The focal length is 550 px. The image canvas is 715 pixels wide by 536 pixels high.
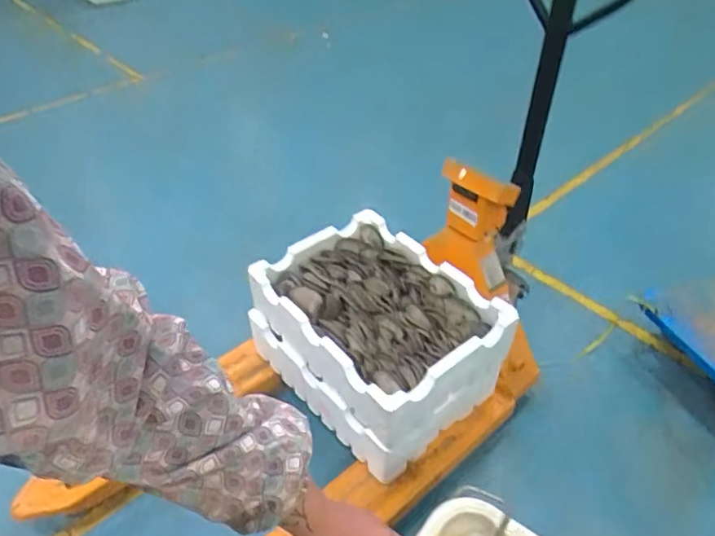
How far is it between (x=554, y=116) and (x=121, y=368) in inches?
86.47

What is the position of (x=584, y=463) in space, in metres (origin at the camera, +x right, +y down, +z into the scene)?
(0.638, 0.550, 1.555)

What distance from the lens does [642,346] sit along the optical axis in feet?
5.74

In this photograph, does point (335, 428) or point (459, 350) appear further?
point (335, 428)

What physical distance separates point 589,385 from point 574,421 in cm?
14.0

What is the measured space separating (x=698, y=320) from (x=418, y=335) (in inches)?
34.62

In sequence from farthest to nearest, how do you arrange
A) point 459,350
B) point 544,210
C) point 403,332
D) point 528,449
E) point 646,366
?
point 544,210, point 646,366, point 528,449, point 403,332, point 459,350

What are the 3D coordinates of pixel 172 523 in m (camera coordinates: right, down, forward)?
(-0.450, 0.621, 1.347)

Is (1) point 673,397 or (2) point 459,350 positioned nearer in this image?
(2) point 459,350

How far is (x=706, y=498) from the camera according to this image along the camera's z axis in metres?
1.46

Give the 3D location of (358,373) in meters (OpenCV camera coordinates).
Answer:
(0.002, 0.234, 1.230)

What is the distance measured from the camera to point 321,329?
1.35 metres

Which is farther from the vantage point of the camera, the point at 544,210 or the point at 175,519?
the point at 544,210

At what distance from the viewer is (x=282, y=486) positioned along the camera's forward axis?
0.46 meters

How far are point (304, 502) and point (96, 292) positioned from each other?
29.8 cm

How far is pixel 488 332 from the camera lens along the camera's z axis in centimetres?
129.9

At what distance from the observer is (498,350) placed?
1.31 metres

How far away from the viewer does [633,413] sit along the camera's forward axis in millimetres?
1653

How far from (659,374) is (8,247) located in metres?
1.85

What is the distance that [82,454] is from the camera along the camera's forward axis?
0.32 m

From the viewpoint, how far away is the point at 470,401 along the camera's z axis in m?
1.36

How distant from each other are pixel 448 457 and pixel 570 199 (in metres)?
1.45

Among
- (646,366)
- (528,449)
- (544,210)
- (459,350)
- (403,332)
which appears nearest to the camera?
(459,350)
